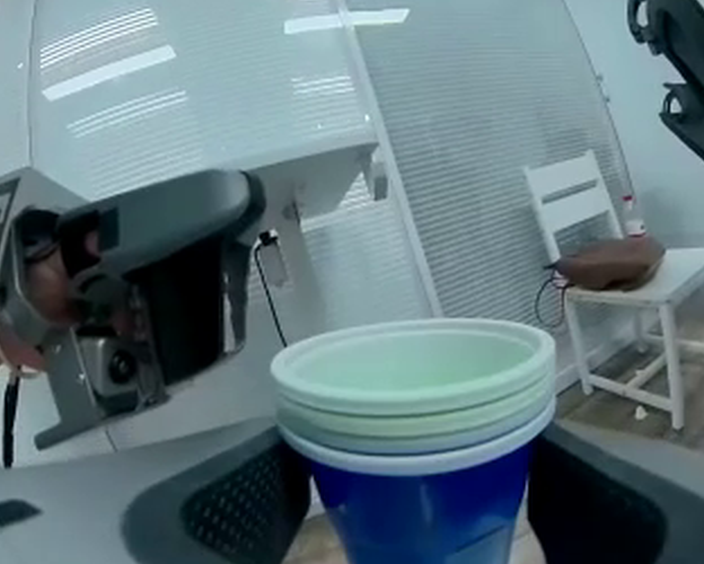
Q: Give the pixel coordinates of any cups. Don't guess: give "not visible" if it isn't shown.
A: 416,454
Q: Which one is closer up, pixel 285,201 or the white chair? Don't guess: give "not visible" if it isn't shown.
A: Pixel 285,201 is in front.
